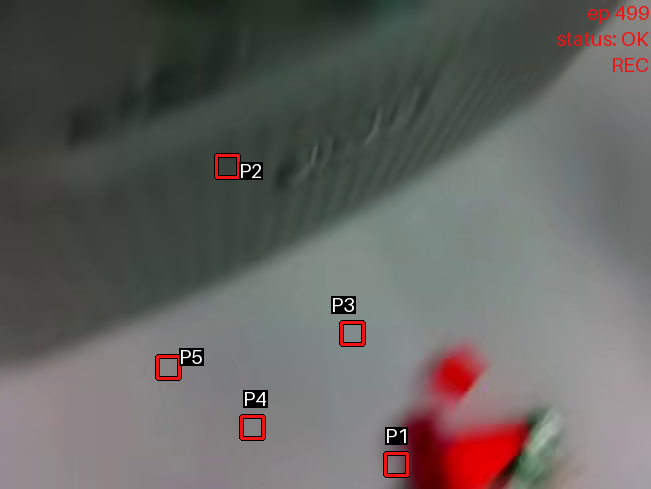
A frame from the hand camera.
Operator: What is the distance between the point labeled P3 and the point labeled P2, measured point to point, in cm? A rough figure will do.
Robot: 12
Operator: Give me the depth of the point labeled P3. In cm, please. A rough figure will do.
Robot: 28
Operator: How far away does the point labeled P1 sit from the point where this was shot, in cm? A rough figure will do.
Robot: 27
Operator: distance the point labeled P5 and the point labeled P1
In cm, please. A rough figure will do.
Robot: 11
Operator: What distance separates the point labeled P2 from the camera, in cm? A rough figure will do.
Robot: 19
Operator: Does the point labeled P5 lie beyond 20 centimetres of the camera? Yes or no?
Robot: yes
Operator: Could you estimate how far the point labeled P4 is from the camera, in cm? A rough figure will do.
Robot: 27
